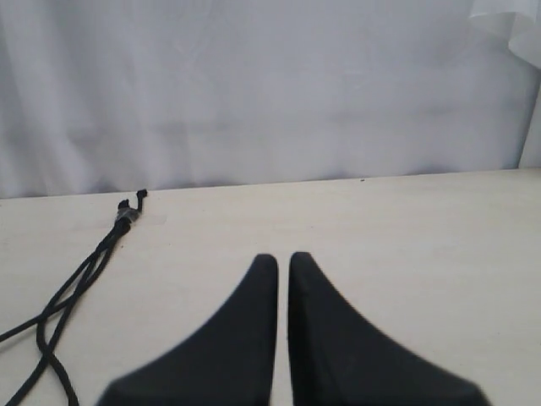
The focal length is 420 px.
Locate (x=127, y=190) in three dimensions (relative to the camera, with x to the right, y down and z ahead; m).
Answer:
(-0.261, 0.008, 0.768)

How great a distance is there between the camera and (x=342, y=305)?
8.6cm

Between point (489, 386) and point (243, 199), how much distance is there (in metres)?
0.44

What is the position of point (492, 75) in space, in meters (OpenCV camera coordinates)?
(0.353, -0.175, 0.666)

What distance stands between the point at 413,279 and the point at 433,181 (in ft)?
0.94

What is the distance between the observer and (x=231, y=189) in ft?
2.41

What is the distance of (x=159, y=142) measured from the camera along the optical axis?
72.6cm

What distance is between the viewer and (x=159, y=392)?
0.05m

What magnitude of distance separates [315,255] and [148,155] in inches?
14.69

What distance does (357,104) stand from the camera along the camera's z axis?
0.69 m

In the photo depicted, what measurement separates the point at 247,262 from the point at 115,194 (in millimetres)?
349

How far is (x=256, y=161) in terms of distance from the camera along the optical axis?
736 mm

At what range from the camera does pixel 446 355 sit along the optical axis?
0.37 metres

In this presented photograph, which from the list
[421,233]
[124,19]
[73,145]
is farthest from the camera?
[73,145]

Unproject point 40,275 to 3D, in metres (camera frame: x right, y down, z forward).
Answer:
(-0.286, 0.111, 0.527)

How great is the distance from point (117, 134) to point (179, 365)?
28.09 inches

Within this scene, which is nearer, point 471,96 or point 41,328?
point 41,328

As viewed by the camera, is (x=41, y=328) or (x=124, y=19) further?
(x=124, y=19)

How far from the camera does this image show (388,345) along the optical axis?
0.07 metres

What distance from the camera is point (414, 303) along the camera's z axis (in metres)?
0.43

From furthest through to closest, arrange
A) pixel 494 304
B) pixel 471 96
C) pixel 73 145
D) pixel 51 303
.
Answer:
pixel 73 145, pixel 471 96, pixel 51 303, pixel 494 304

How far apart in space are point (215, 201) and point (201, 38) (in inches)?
10.19

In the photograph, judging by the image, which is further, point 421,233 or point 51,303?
point 421,233
